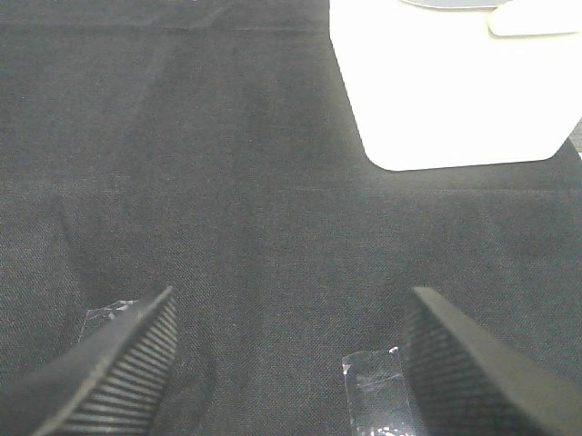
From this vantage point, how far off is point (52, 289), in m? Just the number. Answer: 0.397
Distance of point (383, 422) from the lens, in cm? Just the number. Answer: 32.8
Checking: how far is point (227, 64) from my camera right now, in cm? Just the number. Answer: 62.2
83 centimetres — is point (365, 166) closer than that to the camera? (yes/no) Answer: yes
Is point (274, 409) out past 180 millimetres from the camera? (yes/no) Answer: yes
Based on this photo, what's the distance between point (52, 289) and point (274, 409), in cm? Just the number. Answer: 21.8
